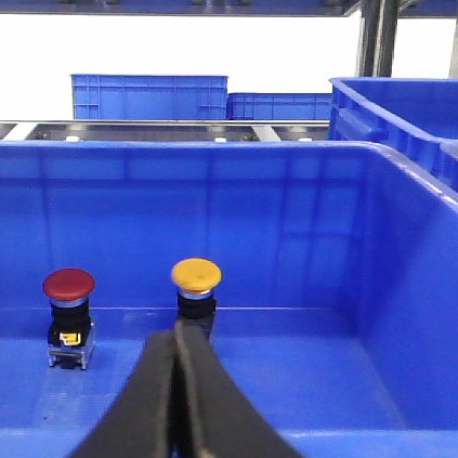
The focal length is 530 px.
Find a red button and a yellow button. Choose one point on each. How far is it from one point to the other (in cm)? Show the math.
Red button: pixel (68, 285), depth: about 40.3 cm
Yellow button: pixel (196, 274), depth: about 40.8 cm
Offset in the image plane: about 9.7 cm
Depth offset = 40.8 - 40.3 = 0.5 cm
Straight-line distance = sqrt(offset in the image plane^2 + depth offset^2) = sqrt(9.7^2 + 0.5^2) = 9.7 cm
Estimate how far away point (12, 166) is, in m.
0.439
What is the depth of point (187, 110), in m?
1.476
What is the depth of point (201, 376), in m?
0.091
